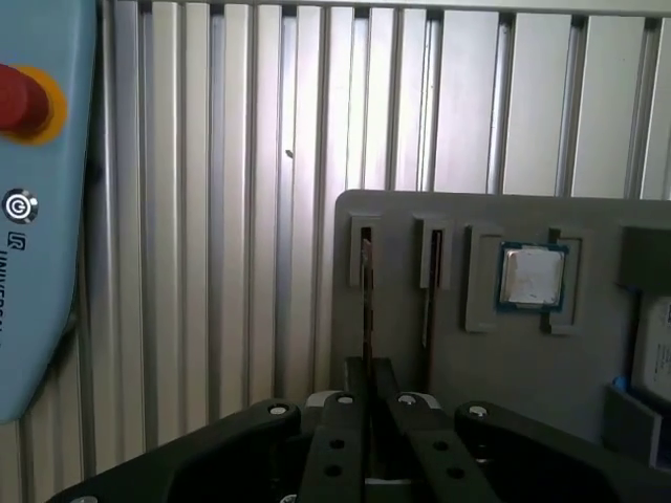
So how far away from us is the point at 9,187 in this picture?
about 202 mm
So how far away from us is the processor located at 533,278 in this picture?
about 217 mm
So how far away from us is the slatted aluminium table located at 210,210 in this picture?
about 235 mm
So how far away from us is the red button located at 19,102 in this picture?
about 180 mm
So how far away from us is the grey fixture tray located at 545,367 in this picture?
about 233 mm
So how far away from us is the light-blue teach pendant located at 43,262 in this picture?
about 207 mm
